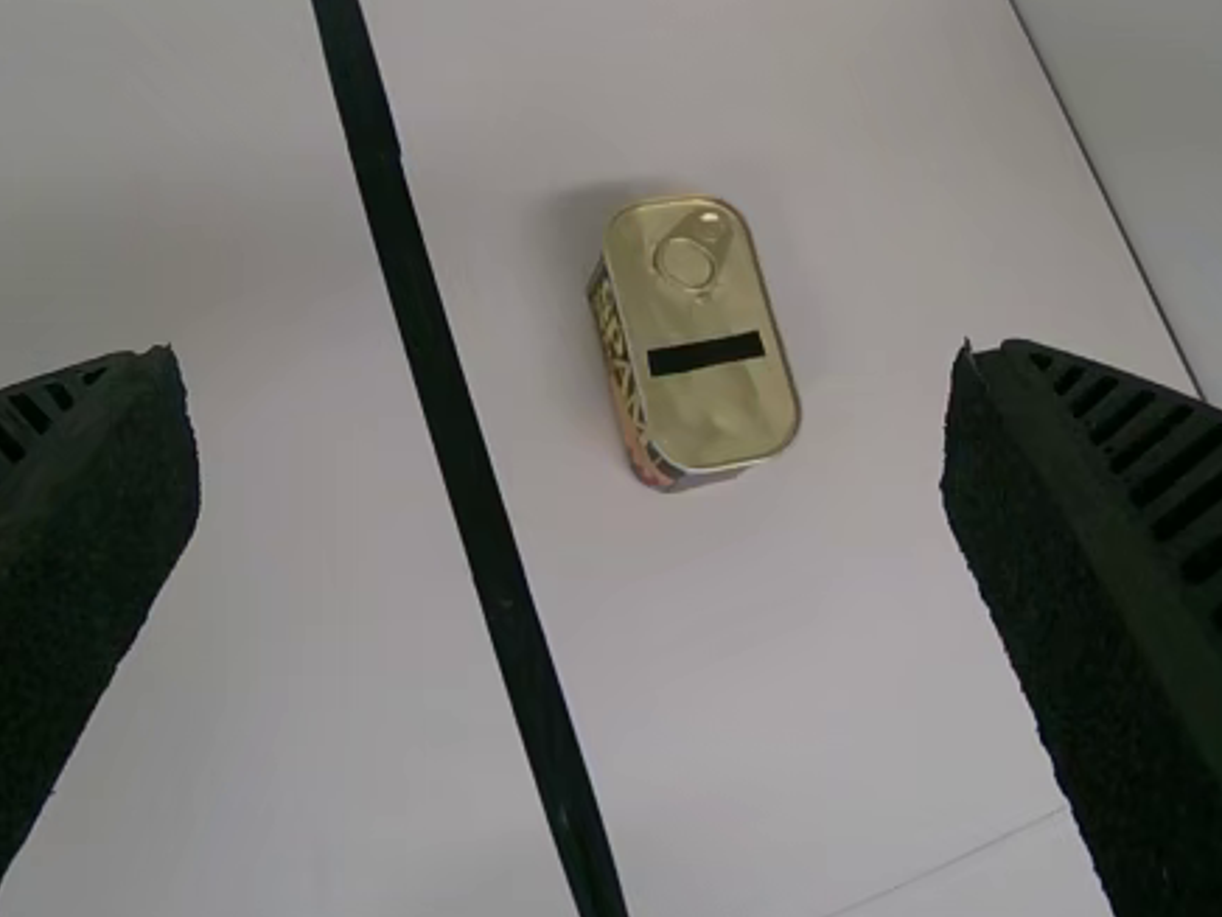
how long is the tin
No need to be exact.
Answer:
4 inches
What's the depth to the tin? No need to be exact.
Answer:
15 inches
